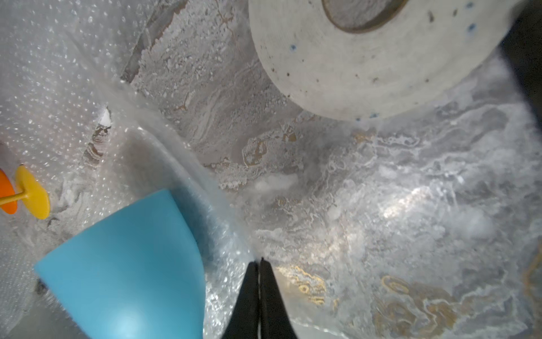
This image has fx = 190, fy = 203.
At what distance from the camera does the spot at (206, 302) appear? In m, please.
About 0.192 m.
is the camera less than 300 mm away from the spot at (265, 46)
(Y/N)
Y
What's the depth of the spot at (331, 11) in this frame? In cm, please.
About 10.4 cm.
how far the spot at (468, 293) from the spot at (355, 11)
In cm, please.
They're about 16.6 cm apart.
